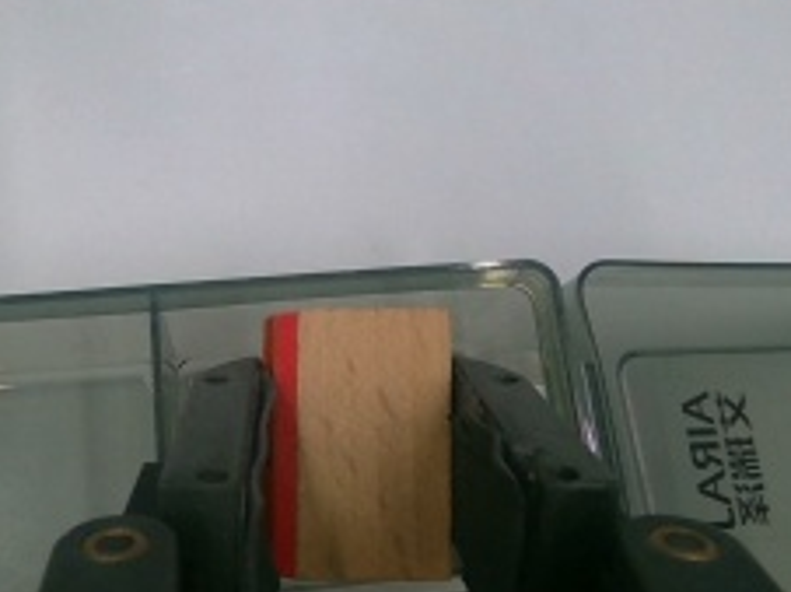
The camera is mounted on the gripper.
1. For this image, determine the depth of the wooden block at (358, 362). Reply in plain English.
Along the camera's viewing axis, the wooden block at (358, 362) is 9 centimetres out.
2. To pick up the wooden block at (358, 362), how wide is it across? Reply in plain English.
Width-wise, the wooden block at (358, 362) comes in at 2 centimetres.
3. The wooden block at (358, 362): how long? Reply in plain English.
At full length, the wooden block at (358, 362) measures close to 3 centimetres.
